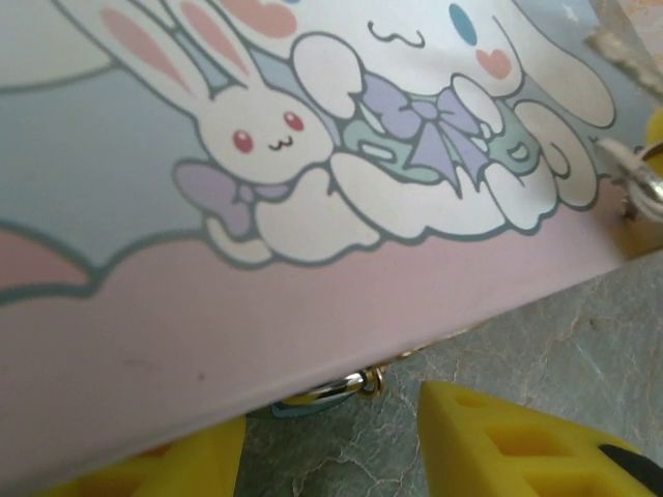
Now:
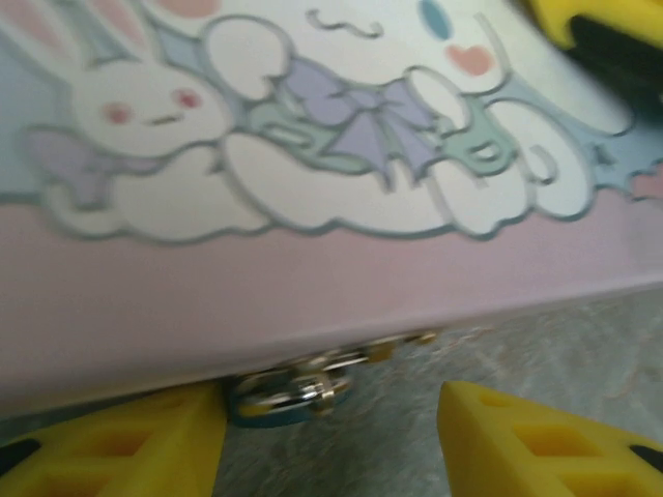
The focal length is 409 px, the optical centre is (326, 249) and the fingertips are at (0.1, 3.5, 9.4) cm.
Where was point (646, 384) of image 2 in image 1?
[589, 332]
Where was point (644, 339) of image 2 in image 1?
[588, 293]
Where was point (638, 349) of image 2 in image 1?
[583, 302]
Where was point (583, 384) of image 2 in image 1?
[535, 327]
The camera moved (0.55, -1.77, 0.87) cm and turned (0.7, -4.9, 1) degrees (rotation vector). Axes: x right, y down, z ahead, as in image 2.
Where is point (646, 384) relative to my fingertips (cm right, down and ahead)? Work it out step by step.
In image 1: (589, 332)
Lens distortion: small
Without the rotation = (589, 332) rotated by (-0.7, 4.9, -1) degrees = (644, 337)
Disparity in y = 337 - 384 = -47 px
Pixels from centre = 337 - 249 = 88 px
Depth = (focal length * move down - pixels from centre * move ahead) / disparity = (409 * (-1.77) - 88 * 0.87) / (-47) = (-723.93 - 76.56) / (-47) = -800.49 / (-47) = 17.0 cm
Right of the camera ~ 13.5 cm
Down from the camera ~ 5.7 cm
Offset = (right, down, depth) - fingertips = (13.5, 5.7, 17.0) - (0.1, 3.5, 9.4) = (13.4, 2.2, 7.6) cm
Would the fingertips close on that exact spot? no
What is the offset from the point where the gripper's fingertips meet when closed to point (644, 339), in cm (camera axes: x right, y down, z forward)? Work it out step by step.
In image 1: (588, 293)
Lens distortion: small
Without the rotation = (588, 293) rotated by (-0.7, 4.9, -1) degrees = (642, 296)
Disparity in y = 296 - 339 = -43 px
Pixels from centre = 296 - 249 = 47 px
Depth = (focal length * move down - pixels from centre * move ahead) / disparity = (409 * (-1.77) - 47 * 0.87) / (-43) = (-723.93 - 40.89) / (-43) = -764.82 / (-43) = 17.8 cm
Right of the camera ~ 14.0 cm
Down from the camera ~ 4.0 cm
Offset = (right, down, depth) - fingertips = (14.0, 4.0, 17.8) - (0.1, 3.5, 9.4) = (13.9, 0.5, 8.4) cm
Would the fingertips close on that exact spot? no
